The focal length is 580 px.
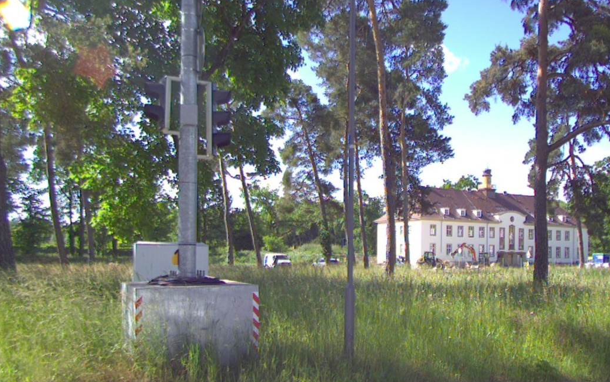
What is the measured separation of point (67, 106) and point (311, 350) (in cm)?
636

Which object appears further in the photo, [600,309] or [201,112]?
[600,309]

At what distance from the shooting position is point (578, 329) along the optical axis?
751 cm

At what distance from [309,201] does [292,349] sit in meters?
57.2

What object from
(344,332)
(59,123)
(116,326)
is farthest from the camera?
(59,123)

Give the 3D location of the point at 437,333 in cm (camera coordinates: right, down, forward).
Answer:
(171, 177, 736)

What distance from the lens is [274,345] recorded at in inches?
289

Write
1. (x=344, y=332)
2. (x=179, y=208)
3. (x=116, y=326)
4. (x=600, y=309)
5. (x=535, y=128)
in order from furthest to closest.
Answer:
(x=535, y=128) > (x=600, y=309) > (x=179, y=208) > (x=344, y=332) > (x=116, y=326)

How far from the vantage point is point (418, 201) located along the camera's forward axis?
57.5 meters

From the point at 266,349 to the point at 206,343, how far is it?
0.73m

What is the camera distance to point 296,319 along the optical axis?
7962mm

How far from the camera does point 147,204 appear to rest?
1855 centimetres

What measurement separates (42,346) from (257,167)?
1590cm

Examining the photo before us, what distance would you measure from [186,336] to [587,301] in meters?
5.84

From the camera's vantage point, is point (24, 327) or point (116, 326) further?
point (24, 327)

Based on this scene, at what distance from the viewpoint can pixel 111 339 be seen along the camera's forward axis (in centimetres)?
609

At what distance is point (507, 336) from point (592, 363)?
3.32ft

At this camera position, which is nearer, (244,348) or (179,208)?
(244,348)

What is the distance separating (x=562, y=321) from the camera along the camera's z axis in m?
7.43

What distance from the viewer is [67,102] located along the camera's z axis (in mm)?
10499

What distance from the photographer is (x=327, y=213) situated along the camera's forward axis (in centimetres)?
6219

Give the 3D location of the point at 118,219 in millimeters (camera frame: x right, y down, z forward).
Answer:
(-6569, 983, 20665)

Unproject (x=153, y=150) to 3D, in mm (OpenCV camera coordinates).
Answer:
(-4705, -1183, 18302)
